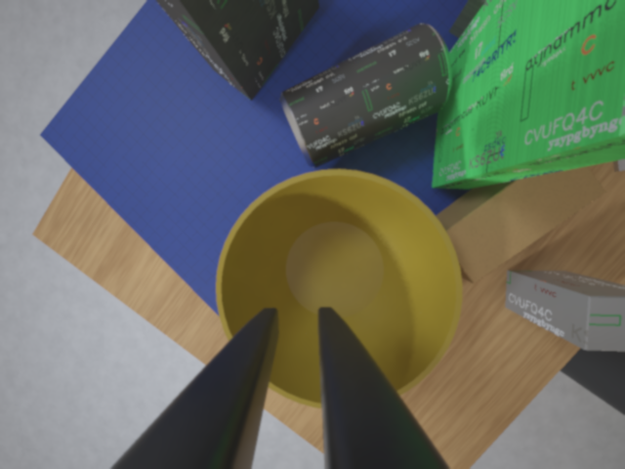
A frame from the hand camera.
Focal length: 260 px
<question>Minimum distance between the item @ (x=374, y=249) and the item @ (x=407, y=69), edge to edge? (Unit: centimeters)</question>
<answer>~2 cm.</answer>
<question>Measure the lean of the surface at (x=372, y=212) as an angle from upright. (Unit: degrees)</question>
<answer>~34°.</answer>
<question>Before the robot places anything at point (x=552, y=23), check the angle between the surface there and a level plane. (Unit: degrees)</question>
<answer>~90°.</answer>
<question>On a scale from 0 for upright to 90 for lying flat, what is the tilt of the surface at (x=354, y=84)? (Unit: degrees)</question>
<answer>~86°.</answer>
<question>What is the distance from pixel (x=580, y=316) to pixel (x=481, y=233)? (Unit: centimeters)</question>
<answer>~8 cm.</answer>
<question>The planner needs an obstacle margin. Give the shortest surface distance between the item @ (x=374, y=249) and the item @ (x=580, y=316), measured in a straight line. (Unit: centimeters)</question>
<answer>~8 cm.</answer>
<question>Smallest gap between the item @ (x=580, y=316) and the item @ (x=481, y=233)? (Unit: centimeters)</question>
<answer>~4 cm.</answer>
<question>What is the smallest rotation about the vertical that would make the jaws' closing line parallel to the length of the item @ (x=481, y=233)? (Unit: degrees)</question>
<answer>~37°.</answer>
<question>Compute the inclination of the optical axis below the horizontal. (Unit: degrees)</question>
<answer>~84°.</answer>
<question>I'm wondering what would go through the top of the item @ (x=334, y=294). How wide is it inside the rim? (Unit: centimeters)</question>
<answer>~16 cm.</answer>
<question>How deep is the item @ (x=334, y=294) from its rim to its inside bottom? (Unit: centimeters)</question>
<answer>~8 cm.</answer>
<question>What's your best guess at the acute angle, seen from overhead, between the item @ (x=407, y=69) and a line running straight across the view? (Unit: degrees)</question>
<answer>~24°.</answer>
